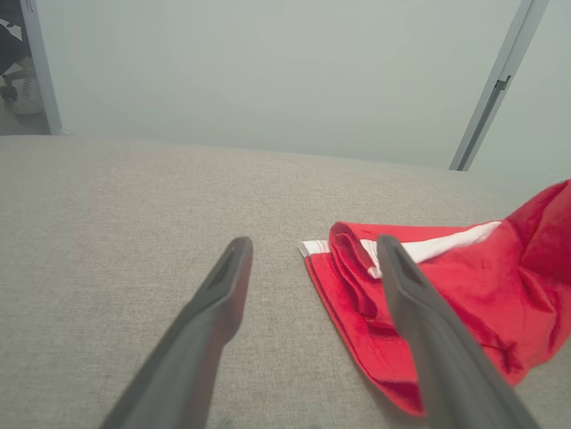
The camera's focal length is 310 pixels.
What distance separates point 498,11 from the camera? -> roughly 59.6 centimetres
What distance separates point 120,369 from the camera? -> roughly 18.0 centimetres
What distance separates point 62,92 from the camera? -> roughly 63.0 centimetres
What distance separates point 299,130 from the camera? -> roughly 71.9 centimetres
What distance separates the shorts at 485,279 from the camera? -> roughly 23.5 centimetres
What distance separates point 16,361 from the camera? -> roughly 17.9 centimetres
